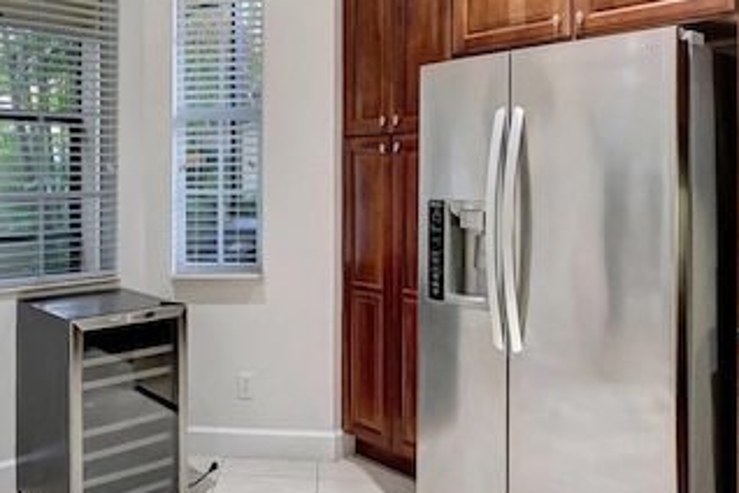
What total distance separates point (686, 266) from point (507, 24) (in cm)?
106

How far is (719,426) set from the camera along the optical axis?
2.32 metres

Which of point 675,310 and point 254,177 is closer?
point 675,310

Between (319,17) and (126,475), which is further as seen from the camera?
(319,17)

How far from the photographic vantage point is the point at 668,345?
2129mm

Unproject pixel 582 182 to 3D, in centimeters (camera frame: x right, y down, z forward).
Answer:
(63, -20, 223)

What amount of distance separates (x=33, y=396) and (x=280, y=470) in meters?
1.16

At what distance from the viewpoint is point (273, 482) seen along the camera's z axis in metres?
3.08

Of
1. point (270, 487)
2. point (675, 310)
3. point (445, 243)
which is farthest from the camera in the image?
point (270, 487)

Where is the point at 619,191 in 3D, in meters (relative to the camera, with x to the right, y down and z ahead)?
(0.71, -0.17, 2.16)

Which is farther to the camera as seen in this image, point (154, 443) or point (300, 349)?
point (300, 349)

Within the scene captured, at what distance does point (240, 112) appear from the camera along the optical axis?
10.4ft

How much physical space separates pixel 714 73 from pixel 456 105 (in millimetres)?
766

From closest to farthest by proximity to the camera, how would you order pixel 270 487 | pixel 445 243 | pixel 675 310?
pixel 675 310
pixel 445 243
pixel 270 487

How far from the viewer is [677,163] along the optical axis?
6.79 ft

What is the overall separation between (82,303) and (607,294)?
1.96 metres

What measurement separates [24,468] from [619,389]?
7.56ft

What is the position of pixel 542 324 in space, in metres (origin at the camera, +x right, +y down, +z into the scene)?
(0.53, 0.24, 2.34)

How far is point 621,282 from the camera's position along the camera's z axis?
2188mm

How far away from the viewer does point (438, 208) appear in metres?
2.59

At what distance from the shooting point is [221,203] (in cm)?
321

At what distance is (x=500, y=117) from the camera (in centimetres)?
234

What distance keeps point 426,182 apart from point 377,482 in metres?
1.40
